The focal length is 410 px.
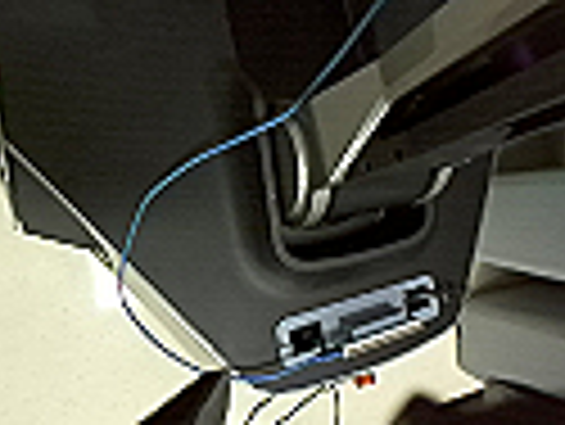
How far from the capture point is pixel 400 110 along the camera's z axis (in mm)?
310

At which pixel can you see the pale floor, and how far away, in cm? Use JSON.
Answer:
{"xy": [6, 327], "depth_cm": 65.1}

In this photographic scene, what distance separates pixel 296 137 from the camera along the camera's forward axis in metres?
0.379

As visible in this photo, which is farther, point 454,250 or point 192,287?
point 454,250

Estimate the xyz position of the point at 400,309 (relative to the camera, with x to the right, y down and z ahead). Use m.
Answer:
(0.142, 0.118, 0.495)

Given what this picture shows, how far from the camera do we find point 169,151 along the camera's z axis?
0.401 m

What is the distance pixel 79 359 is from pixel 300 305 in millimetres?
460

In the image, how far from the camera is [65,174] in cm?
37.4

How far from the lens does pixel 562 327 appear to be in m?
0.831

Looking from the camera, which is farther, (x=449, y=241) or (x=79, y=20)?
(x=449, y=241)

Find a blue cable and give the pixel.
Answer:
[142, 210]

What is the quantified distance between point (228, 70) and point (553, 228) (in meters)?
0.711

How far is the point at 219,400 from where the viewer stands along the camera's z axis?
110 mm

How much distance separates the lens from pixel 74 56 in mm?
386

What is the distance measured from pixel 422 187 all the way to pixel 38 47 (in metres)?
0.401

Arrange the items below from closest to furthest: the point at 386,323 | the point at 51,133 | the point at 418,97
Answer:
the point at 418,97
the point at 51,133
the point at 386,323

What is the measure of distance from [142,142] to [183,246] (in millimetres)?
107

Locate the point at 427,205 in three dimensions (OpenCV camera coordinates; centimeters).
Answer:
(17.8, -0.8, 50.5)

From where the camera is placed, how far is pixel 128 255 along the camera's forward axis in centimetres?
38.3
